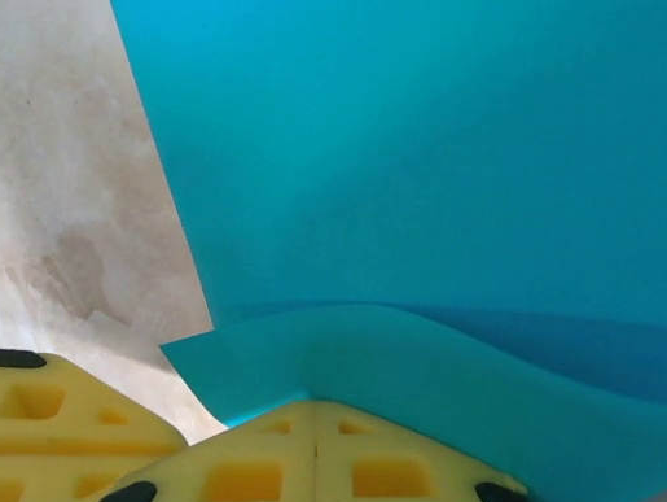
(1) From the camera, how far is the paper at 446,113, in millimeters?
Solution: 59 mm
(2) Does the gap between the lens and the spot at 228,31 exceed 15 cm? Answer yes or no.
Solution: no
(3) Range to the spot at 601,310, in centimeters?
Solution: 5.7 cm
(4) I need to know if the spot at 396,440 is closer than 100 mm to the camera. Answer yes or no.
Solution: yes
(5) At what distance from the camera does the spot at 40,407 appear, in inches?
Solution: 3.5 in
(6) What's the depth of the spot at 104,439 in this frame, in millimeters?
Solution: 81 mm
